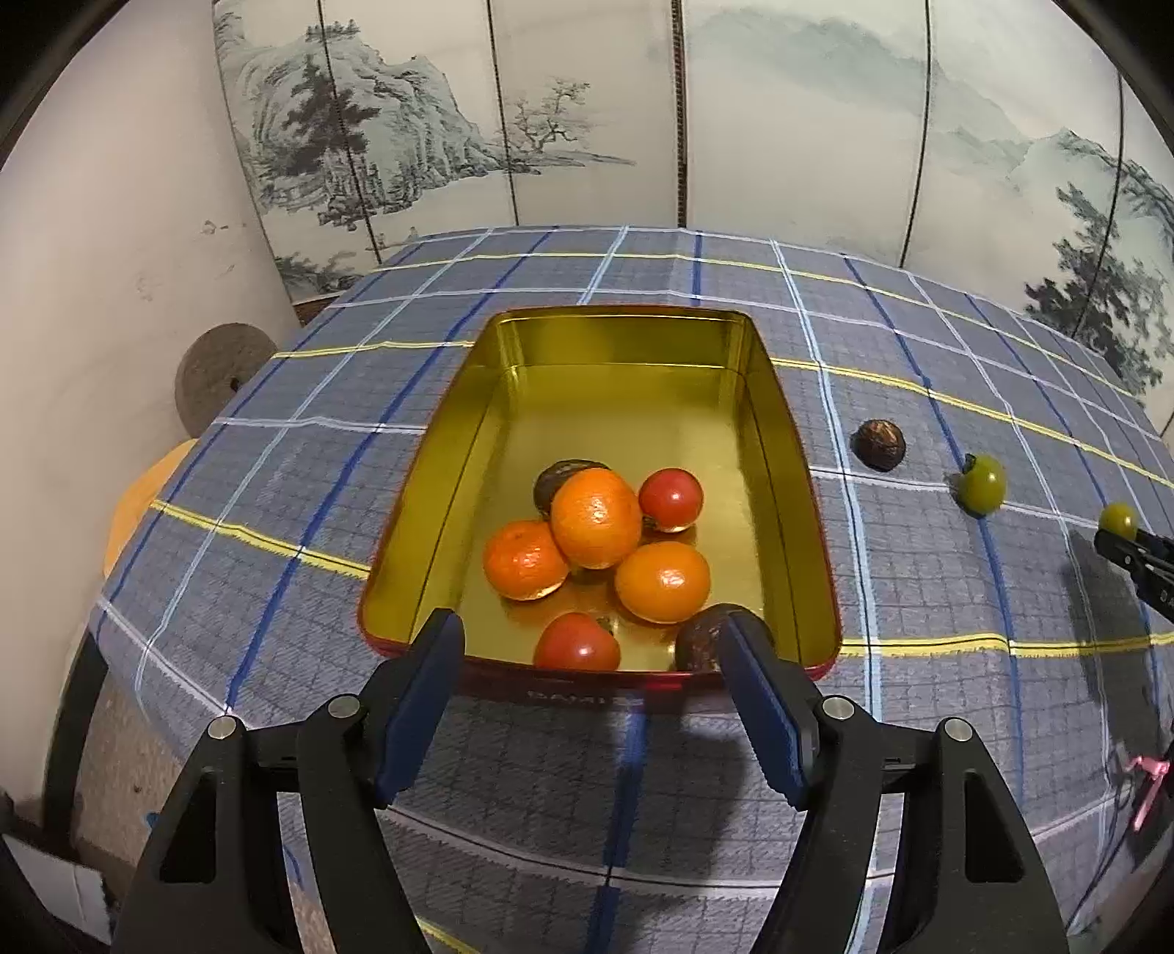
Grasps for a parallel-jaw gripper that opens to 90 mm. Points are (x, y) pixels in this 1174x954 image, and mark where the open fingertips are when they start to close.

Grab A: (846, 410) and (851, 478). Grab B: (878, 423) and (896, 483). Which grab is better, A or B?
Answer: B

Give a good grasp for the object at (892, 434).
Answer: [[845, 447], [908, 451]]

